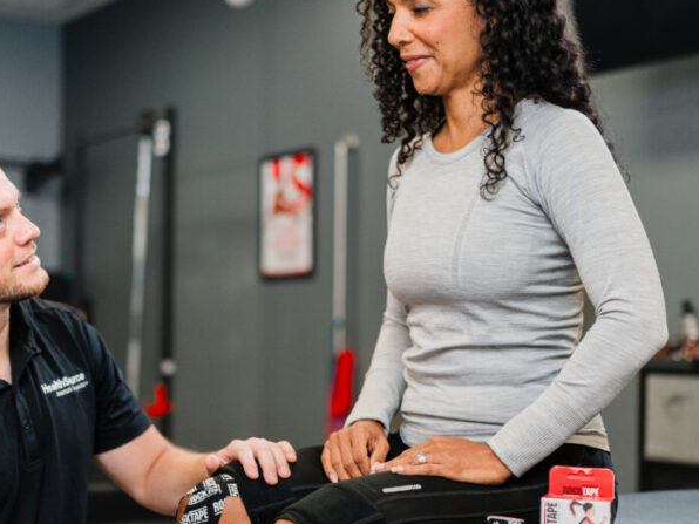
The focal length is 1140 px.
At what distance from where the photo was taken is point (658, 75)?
357 cm

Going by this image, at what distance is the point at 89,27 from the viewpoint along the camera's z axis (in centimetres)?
648

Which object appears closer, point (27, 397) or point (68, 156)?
point (27, 397)

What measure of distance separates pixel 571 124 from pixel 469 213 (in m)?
0.16

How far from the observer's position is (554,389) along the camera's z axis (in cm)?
129

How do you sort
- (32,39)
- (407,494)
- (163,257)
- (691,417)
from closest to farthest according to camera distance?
1. (407,494)
2. (691,417)
3. (163,257)
4. (32,39)

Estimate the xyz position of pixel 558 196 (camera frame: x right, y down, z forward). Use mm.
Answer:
(240, -75, 1338)

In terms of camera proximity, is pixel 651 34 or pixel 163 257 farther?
pixel 163 257

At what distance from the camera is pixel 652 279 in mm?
1294

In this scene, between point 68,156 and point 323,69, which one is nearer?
point 323,69

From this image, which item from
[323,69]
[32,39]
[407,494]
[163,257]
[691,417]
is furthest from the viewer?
[32,39]

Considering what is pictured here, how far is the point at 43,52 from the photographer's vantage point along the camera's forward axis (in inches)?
266

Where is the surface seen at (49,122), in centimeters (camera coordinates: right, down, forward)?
(-179, -84, 673)

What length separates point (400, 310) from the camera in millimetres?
1626

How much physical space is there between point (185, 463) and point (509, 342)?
533 mm

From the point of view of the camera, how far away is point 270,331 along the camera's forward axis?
5.00 meters

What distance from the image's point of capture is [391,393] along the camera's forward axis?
1.59 metres

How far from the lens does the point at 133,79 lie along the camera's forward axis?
6016mm

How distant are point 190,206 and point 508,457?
439cm

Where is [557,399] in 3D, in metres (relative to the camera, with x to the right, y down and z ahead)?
(0.23, 0.15, 1.28)

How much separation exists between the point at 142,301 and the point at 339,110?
5.81 feet

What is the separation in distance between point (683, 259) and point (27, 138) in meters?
4.34

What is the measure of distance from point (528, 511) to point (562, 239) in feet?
1.06
